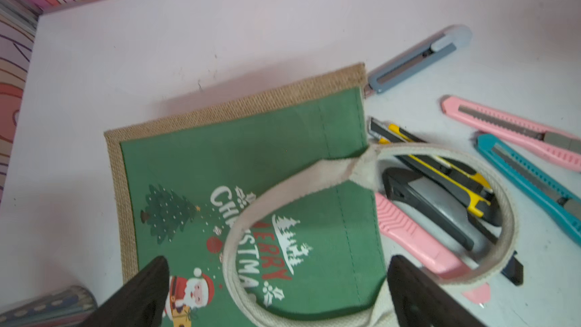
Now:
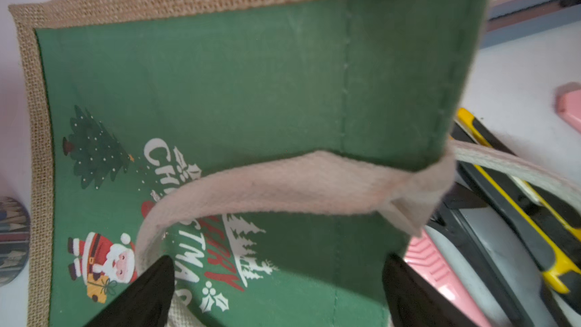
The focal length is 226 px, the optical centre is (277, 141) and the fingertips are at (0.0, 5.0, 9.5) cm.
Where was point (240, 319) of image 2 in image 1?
[294, 301]
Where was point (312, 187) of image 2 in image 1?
[320, 177]
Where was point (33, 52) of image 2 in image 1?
[118, 156]
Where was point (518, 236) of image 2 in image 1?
[446, 190]
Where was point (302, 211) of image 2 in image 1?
[318, 189]
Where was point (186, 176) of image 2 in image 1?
[245, 204]
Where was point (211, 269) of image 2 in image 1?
[265, 272]
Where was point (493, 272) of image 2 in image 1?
[439, 216]
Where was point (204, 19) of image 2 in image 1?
[255, 116]
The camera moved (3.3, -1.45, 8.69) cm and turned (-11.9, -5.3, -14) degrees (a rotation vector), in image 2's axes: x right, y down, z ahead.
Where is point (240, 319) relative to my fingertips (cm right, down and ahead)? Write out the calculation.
Same point in image 1: (294, 301)
Lens distortion: small
With the camera's turn undone = (294, 301) rotated by (11.9, 5.3, 14) degrees = (282, 241)
Parallax in y = 241 - 319 = -78 px
Pixels from centre = 241 - 141 = 100 px
Depth = (focal length × move down - pixels from centre × move ahead) / parallax = (226 × (-1.45) - 100 × 8.69) / (-78) = (-327.7 - 869) / (-78) = -1196.7 / (-78) = 15.3 cm
Right of the camera ≈ -2.5 cm
Down from the camera ≈ 11.3 cm
Offset = (right, down, depth) - fingertips = (-2.5, 11.3, 15.3) - (0.0, 5.0, 9.5) = (-2.5, 6.3, 5.8) cm
Between the fingers? no
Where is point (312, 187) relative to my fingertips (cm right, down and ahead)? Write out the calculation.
Same point in image 1: (320, 177)
Lens distortion: small
With the camera's turn undone = (320, 177) rotated by (11.9, 5.3, 14) degrees = (337, 142)
Parallax in y = 142 - 187 = -45 px
Pixels from centre = 142 - 141 = 1 px
Depth = (focal length × move down - pixels from centre × move ahead) / parallax = (226 × (-1.45) - 1 × 8.69) / (-45) = (-327.7 - 8.69) / (-45) = -336.39 / (-45) = 7.5 cm
Right of the camera = (x - centre x) × depth / focal length = (312 - 277) × 7.5 / 226 = 1.2 cm
Down from the camera = (y - centre y) × depth / focal length = (187 - 141) × 7.5 / 226 = 1.5 cm
Offset = (right, down, depth) - fingertips = (1.2, 1.5, 7.5) - (0.0, 5.0, 9.5) = (1.2, -3.5, -2.0) cm
Between the fingers? no
